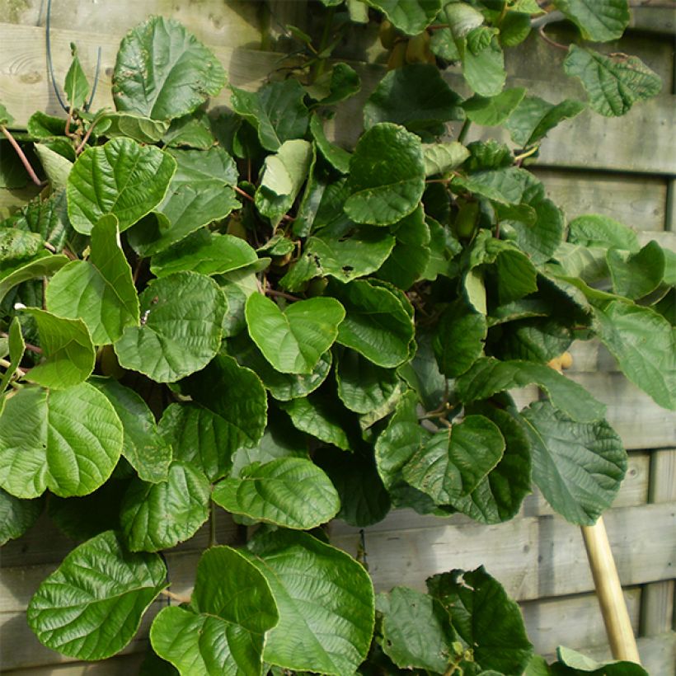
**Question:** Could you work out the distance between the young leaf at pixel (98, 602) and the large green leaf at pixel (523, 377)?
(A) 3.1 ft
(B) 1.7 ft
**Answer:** B

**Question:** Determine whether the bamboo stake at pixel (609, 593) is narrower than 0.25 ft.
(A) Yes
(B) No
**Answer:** A

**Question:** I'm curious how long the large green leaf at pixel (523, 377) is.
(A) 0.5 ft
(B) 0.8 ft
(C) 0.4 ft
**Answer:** A

